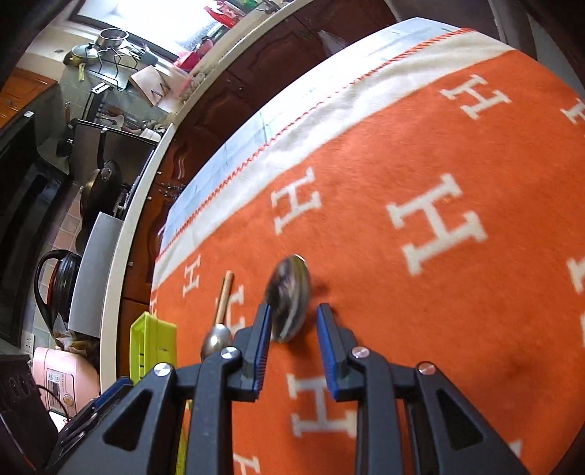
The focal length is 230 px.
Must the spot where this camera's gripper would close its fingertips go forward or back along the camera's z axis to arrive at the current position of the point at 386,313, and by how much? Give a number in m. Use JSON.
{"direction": "back", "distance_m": 0.026}

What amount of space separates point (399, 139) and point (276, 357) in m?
0.172

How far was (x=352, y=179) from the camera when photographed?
14.5 cm

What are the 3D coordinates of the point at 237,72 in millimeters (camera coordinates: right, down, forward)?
(-229, -730, 674)

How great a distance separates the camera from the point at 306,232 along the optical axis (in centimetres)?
15.7

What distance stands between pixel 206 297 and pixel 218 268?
0.114ft

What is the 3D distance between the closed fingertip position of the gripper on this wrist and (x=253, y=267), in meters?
0.069

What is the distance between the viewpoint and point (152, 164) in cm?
62.0

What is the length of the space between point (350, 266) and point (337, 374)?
6.8 cm

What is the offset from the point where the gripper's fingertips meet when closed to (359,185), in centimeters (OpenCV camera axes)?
(4.3, -8.1, 1.0)

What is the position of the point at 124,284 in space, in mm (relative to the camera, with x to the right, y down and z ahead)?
(-409, 78, 425)

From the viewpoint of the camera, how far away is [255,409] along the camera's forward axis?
0.135 meters

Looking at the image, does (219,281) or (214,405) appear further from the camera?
(219,281)

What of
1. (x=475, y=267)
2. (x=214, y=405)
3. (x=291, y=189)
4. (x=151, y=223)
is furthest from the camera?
(x=151, y=223)

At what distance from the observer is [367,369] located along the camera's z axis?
0.067 meters

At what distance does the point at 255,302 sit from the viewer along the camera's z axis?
0.169 metres

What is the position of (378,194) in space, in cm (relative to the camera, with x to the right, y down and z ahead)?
(5.2, -3.5, 12.7)

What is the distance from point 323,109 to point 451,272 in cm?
19.5

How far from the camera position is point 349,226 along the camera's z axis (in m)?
0.135

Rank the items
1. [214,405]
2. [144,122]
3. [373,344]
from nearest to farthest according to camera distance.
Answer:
[214,405] < [373,344] < [144,122]

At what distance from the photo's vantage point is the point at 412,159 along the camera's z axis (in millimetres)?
117

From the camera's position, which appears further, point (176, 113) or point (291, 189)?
point (176, 113)

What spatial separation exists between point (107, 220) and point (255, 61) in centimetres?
79.6

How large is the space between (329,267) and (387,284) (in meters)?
0.039

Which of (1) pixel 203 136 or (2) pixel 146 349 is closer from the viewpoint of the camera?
(2) pixel 146 349

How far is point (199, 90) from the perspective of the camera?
0.697m

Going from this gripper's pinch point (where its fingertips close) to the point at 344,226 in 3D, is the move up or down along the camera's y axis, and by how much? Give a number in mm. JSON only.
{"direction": "up", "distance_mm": 52}
